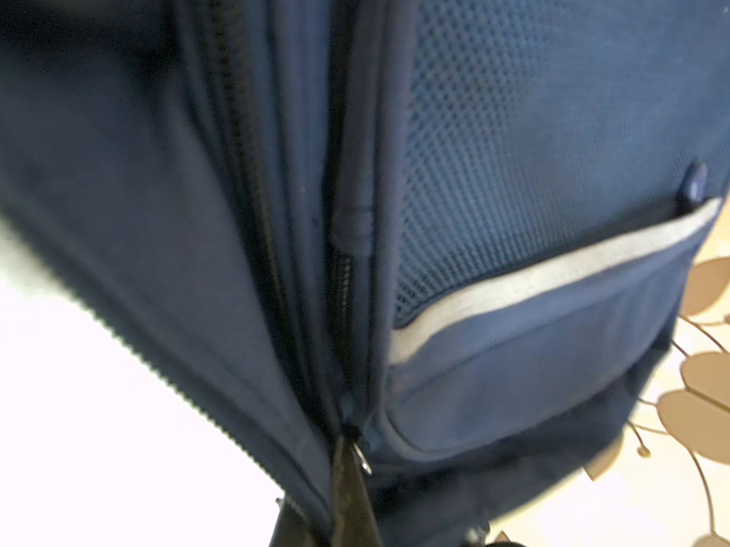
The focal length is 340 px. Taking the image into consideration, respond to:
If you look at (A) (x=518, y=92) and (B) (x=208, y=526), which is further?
(B) (x=208, y=526)

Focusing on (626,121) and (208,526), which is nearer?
(626,121)

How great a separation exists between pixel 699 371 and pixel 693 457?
12.1 cm

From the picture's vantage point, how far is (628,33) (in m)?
0.083

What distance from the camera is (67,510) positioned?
4.63 inches

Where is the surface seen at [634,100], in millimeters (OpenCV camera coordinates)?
(71, -43, 99)

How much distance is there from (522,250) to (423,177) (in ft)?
0.136

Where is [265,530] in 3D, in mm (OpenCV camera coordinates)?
(-64, 153, 211)

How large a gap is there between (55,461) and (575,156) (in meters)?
0.186

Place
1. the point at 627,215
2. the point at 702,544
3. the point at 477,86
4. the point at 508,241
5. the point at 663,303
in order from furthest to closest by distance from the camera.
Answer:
the point at 702,544, the point at 663,303, the point at 627,215, the point at 508,241, the point at 477,86

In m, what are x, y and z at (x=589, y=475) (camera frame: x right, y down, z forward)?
(0.382, 0.327, 0.638)

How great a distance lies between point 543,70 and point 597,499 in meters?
0.768

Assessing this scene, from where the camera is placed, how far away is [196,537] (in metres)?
0.172

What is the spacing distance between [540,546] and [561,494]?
0.321 ft

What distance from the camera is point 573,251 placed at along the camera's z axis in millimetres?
108

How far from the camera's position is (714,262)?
601 mm

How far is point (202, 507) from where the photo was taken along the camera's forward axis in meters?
0.165

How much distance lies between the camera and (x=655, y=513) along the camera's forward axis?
1.914 feet

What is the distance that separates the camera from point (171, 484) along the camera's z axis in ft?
0.481

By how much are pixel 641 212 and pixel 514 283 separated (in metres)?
0.074

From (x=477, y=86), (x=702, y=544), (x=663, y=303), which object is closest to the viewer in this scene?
(x=477, y=86)

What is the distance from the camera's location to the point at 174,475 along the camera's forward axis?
0.477 feet

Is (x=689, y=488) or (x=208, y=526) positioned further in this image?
(x=689, y=488)
